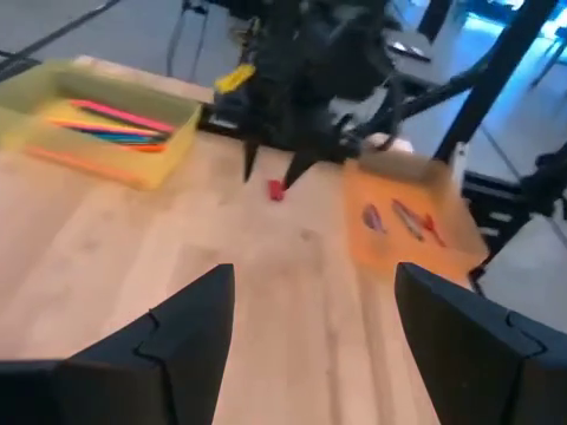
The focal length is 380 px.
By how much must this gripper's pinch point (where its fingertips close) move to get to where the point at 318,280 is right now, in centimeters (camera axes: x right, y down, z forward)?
(3.5, 6.8, 38.6)

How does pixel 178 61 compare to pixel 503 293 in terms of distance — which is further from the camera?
pixel 178 61

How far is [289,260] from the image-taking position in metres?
0.509

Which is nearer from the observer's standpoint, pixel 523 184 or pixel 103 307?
pixel 103 307

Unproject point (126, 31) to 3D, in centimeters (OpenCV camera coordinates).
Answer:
(-128.7, -149.1, 313.2)

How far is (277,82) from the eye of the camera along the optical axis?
0.395 meters

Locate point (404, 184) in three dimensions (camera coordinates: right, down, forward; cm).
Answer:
(23.0, -5.3, 72.7)

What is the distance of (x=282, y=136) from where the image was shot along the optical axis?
394 mm

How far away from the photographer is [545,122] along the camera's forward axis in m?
3.858

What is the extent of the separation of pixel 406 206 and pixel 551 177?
1.003 ft

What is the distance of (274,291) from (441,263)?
0.779ft

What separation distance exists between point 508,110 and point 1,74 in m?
4.234

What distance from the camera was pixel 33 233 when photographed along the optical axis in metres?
0.437

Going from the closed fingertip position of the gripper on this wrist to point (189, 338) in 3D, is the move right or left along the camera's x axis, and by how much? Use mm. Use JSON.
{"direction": "left", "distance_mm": 27}

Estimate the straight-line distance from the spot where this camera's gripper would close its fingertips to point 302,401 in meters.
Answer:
0.308

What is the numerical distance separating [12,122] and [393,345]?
1.855 feet

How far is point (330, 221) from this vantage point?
1.947 feet

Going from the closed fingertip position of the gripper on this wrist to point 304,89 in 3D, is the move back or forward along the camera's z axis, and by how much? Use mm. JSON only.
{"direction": "forward", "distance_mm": 271}

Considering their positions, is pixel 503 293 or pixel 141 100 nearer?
pixel 141 100

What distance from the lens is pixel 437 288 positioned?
0.284 feet

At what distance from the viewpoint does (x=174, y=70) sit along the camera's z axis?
277.4cm

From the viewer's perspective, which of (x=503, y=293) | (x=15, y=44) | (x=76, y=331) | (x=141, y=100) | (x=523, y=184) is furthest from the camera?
(x=15, y=44)

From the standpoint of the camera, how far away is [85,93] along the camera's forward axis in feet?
2.156

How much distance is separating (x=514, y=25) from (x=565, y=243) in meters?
2.528

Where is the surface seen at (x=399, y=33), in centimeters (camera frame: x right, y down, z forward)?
(42.7, -65.6, 140.1)

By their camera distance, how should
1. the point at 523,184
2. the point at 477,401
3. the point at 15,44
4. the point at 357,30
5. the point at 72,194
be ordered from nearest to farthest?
the point at 477,401, the point at 357,30, the point at 72,194, the point at 523,184, the point at 15,44

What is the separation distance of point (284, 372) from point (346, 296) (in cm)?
13.9
